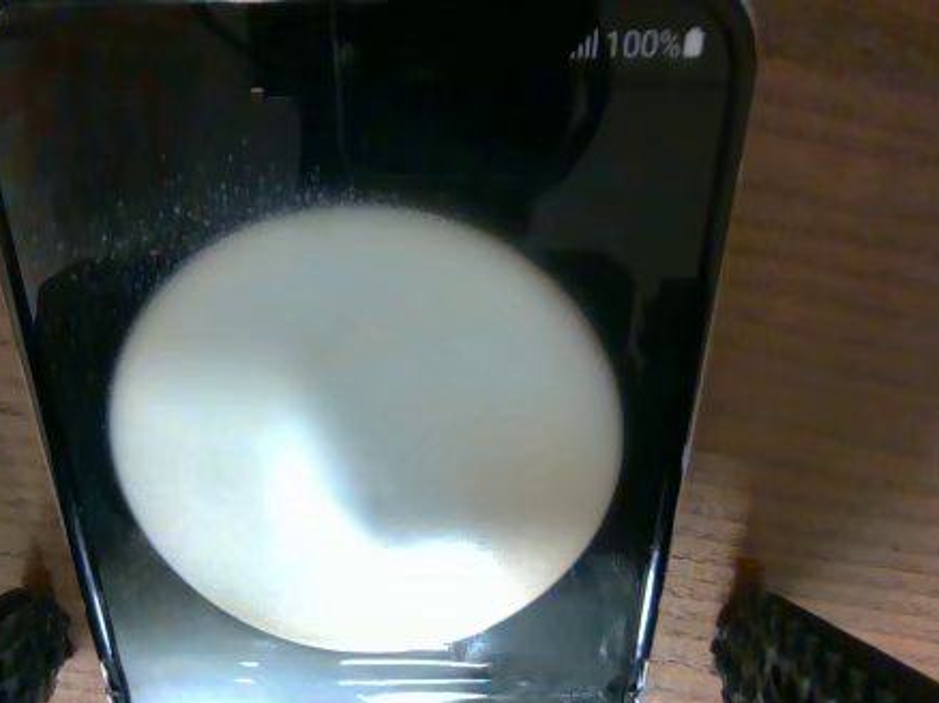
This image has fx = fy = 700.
What's the fingertip-to-target distance if the target is the phone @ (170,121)? [centimetres] Roughly is fine. Spell it out.
Seven centimetres

